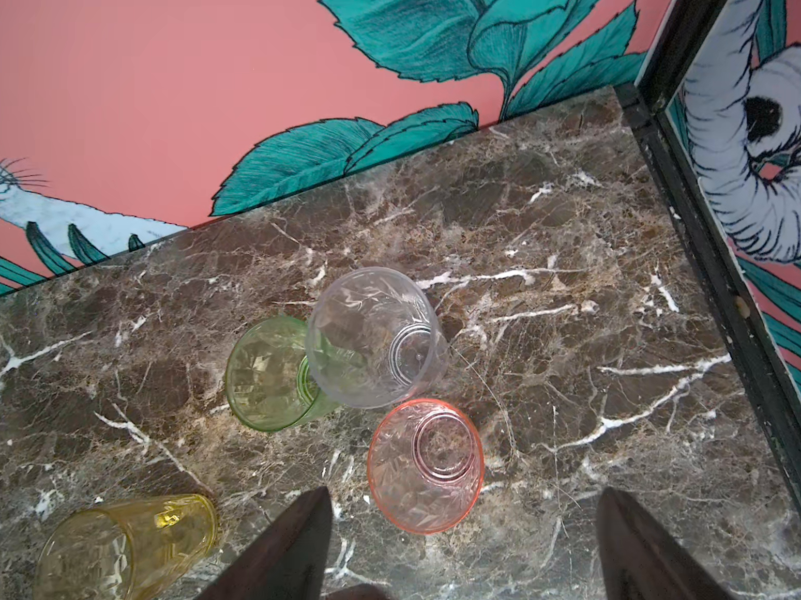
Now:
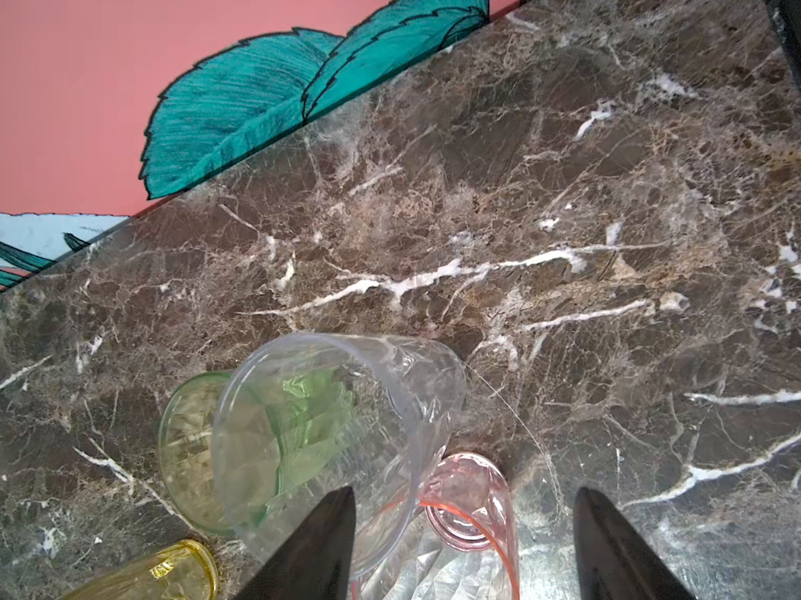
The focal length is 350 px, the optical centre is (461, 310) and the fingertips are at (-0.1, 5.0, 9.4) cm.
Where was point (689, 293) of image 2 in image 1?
[598, 301]
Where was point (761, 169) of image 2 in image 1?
[638, 229]
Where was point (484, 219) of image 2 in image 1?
[468, 247]
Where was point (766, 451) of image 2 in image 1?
[649, 406]
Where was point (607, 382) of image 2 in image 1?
[547, 359]
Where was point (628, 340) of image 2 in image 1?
[561, 330]
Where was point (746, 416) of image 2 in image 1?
[636, 383]
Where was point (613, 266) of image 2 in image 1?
[552, 282]
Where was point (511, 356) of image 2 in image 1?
[482, 340]
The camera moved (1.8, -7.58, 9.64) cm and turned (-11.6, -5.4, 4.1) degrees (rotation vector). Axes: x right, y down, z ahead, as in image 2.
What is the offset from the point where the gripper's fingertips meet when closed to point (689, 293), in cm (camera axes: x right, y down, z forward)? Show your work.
Match in image 1: (598, 301)
Lens distortion: small
Corrected for the turn = (598, 301) rotated by (11.6, 5.4, -4.1) degrees = (639, 215)
Parallax in y = 215 - 293 = -78 px
Pixels from centre = 215 - 310 = -95 px
Depth = (focal length × move down - pixels from centre × move ahead) / parallax = (350 × (-7.58) - (-95) × 9.64) / (-78) = (-2653 - (-915.8)) / (-78) = -1737.2 / (-78) = 22.3 cm
Right of the camera = (x - centre x) × depth / focal length = (689 - 461) × 22.3 / 350 = 14.5 cm
Down from the camera = (y - centre y) × depth / focal length = (293 - 310) × 22.3 / 350 = -1.1 cm
From the fingertips = (right, down, depth) - fingertips = (14.5, -1.1, 22.3) - (-0.1, 5.0, 9.4) = (14.6, -6.1, 12.9) cm
Would closing now pinch that exact spot? no
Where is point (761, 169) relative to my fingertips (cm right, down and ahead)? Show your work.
Match in image 1: (638, 229)
Lens distortion: small
Corrected for the turn = (638, 229) rotated by (11.6, 5.4, -4.1) degrees = (688, 126)
Parallax in x = 688 - 761 = -73 px
Pixels from centre = 688 - 461 = 227 px
Depth = (focal length × move right - pixels from centre × move ahead) / parallax = (350 × 1.8 - 227 × 9.64) / (-73) = (630 - 2188.28) / (-73) = -1558.28 / (-73) = 21.3 cm
Right of the camera ≈ 18.3 cm
Down from the camera ≈ -8.2 cm
From the fingertips = (right, down, depth) - fingertips = (18.3, -8.2, 21.3) - (-0.1, 5.0, 9.4) = (18.4, -13.2, 11.9) cm
Would closing now pinch that exact spot? no
